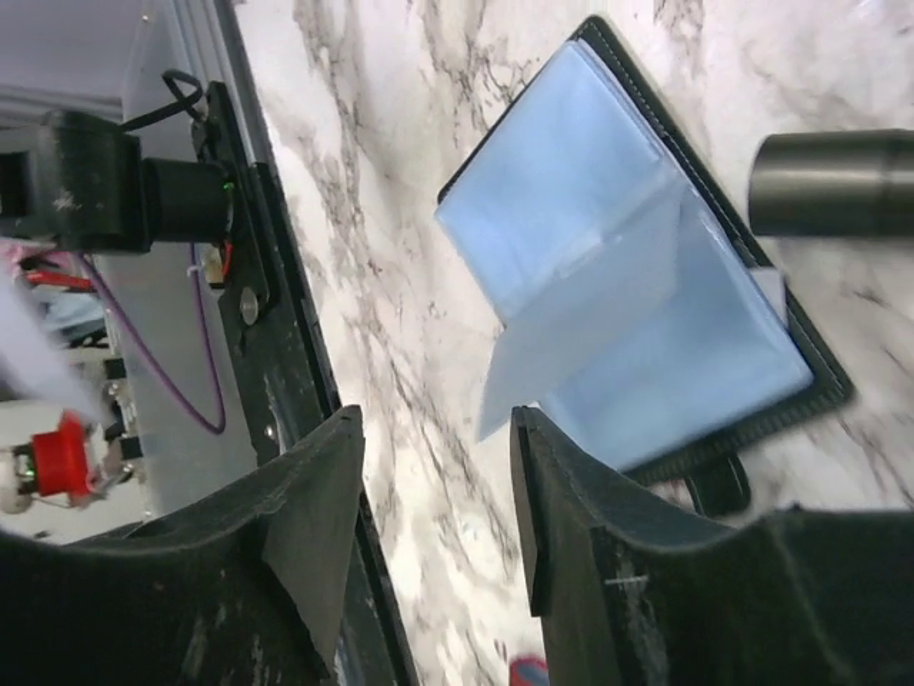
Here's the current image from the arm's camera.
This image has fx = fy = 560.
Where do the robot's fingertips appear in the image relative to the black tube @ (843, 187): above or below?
below
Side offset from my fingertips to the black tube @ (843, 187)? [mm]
98 mm right
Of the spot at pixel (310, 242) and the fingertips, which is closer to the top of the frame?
the spot at pixel (310, 242)
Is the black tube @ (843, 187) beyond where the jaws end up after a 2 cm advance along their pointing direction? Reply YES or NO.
YES
